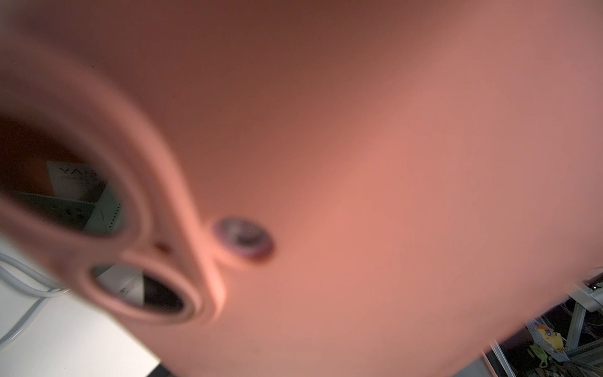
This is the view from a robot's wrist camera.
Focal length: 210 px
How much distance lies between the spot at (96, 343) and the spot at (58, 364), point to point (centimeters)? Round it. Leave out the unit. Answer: 4
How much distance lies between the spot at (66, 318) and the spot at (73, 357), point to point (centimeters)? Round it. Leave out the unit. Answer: 5
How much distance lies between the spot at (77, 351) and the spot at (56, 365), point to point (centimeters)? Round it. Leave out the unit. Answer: 2
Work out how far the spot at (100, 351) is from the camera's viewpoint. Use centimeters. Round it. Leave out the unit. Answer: 28
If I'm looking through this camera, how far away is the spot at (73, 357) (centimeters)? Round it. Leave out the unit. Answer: 26
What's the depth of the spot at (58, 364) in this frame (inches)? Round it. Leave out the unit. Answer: 10
